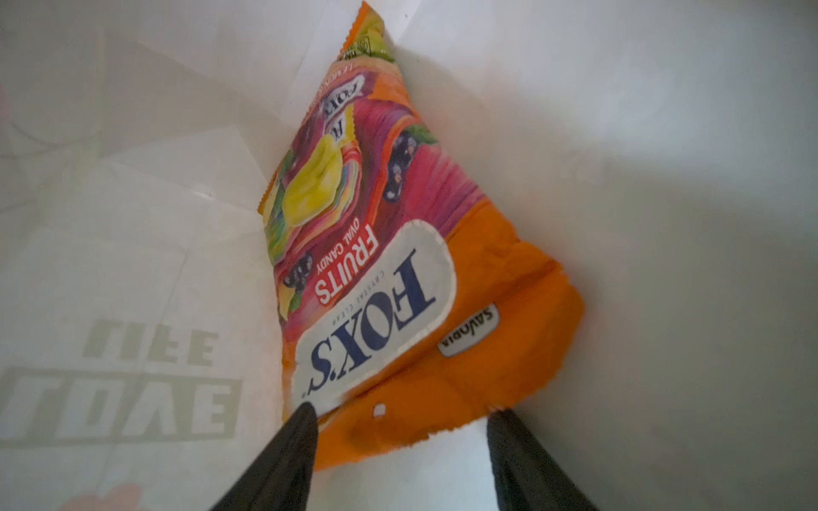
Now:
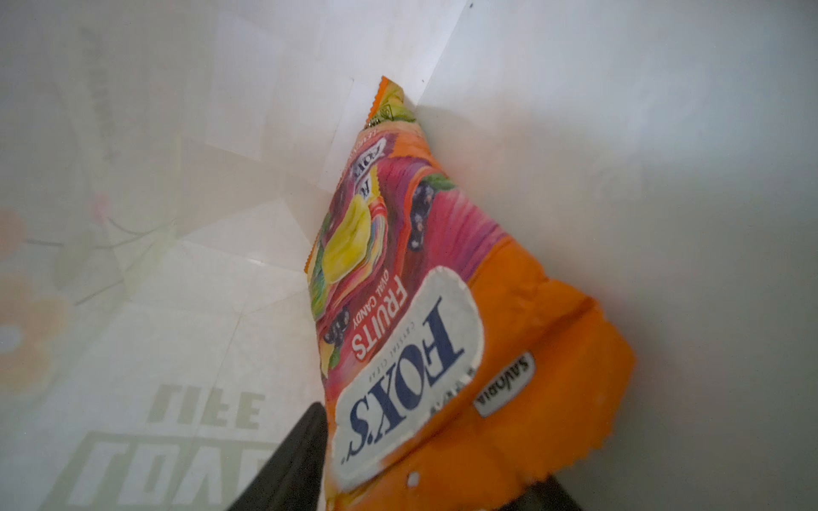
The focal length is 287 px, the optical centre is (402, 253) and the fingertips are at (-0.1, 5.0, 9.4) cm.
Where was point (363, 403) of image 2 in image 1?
[326, 344]
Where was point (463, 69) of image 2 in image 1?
[449, 17]
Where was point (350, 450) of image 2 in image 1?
[311, 385]
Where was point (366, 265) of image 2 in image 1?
[334, 211]
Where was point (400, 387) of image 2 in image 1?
[366, 330]
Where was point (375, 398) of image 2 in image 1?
[339, 340]
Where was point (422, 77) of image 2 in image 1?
[406, 11]
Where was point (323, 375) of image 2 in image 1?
[281, 317]
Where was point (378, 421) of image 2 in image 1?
[342, 360]
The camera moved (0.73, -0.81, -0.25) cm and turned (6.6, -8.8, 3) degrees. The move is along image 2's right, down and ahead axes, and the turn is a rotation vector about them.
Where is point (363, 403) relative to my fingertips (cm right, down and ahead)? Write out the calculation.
Same point in image 1: (326, 344)
Lens distortion: small, but non-square pixels can throw off triangulation
Depth ≈ 9.0 cm
Right of the camera ≈ -1.2 cm
Down from the camera ≈ 4.4 cm
Offset = (right, down, depth) - fingertips = (-1.2, 4.4, 9.0) - (-0.1, 5.0, 9.4) = (-1.1, -0.6, -0.4) cm
Between the fingers? yes
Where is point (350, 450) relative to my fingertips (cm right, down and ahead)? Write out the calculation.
Same point in image 1: (311, 385)
Lens distortion: small, but non-square pixels can throw off triangulation
Depth ≈ 8.7 cm
Right of the camera ≈ -1.6 cm
Down from the camera ≈ 5.6 cm
Offset = (right, down, depth) - fingertips = (-1.6, 5.6, 8.7) - (-0.1, 5.0, 9.4) = (-1.5, 0.6, -0.7) cm
Between the fingers? yes
